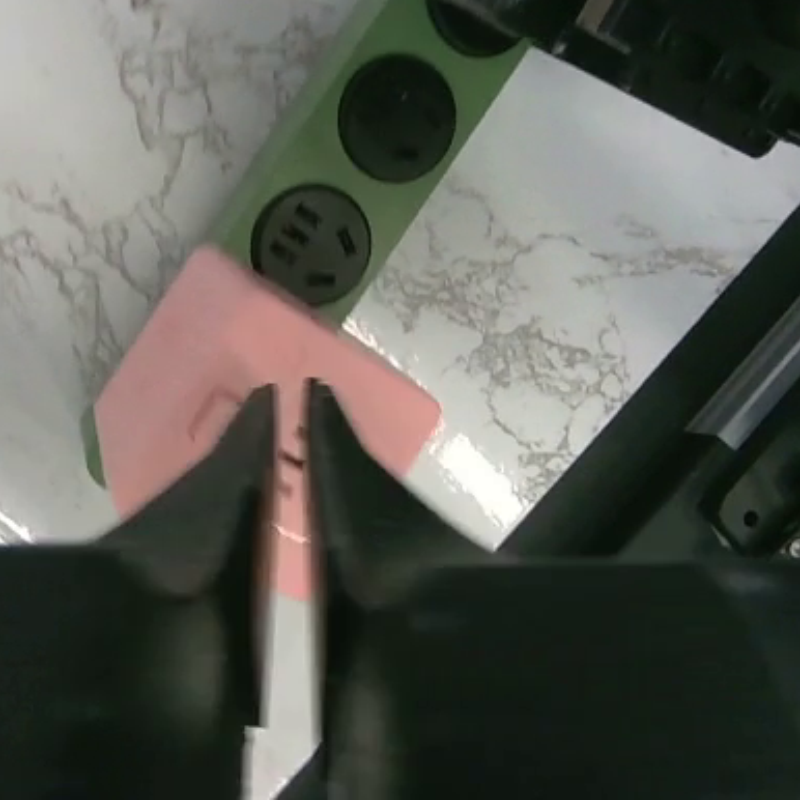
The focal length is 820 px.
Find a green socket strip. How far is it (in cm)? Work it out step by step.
Pixel: (384, 115)
Endpoints: (298, 97), (434, 187)
Span in the image = √((434 - 298)² + (187 - 97)²) = 163 px
Actual span ≈ 5.0 cm
Distance = focal length × actual span / span in the image = 820 × 5.0 / 163 = 25.2 cm
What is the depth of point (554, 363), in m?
0.301
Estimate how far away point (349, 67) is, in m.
0.232
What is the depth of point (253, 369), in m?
0.182
